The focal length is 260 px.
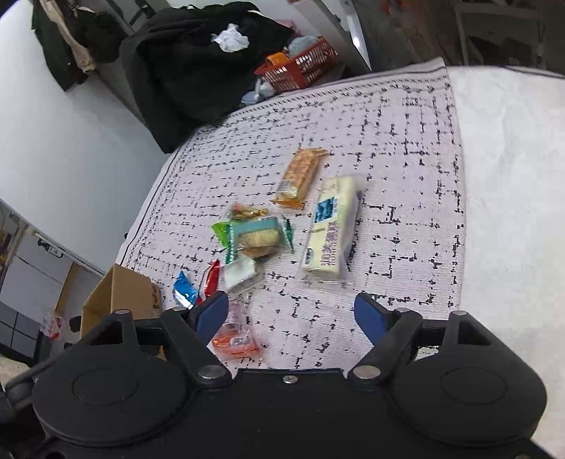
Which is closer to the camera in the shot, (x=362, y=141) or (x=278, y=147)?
(x=362, y=141)

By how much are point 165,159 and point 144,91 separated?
1181 mm

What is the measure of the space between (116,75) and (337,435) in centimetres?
171.4

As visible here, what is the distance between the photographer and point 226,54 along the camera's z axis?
0.56m

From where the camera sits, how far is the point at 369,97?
376 millimetres

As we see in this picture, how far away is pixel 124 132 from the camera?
1.31 meters

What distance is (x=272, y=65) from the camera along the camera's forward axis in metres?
0.52

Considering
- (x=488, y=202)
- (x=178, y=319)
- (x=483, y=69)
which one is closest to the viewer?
(x=178, y=319)

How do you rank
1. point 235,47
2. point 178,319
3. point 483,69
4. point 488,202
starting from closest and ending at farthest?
point 178,319 < point 488,202 < point 483,69 < point 235,47

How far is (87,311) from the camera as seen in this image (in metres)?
0.37

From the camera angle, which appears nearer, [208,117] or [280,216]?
[280,216]

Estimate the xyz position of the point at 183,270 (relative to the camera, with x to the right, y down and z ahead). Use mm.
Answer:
(-172, 61, 400)

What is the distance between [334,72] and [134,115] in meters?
1.41

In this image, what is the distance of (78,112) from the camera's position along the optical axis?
1018 mm

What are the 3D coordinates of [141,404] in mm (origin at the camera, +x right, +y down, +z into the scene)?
(-31, 36, 40)

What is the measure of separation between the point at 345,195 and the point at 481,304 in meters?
0.18

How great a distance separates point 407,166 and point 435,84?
7.31 inches

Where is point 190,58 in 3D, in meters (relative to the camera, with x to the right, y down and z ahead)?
(-0.250, -0.437, 0.520)

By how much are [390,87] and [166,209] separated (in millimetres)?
503

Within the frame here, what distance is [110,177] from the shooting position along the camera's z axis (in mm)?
1263

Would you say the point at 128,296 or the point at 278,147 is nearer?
the point at 128,296

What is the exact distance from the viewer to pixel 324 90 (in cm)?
45.1

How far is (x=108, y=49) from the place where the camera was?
793mm
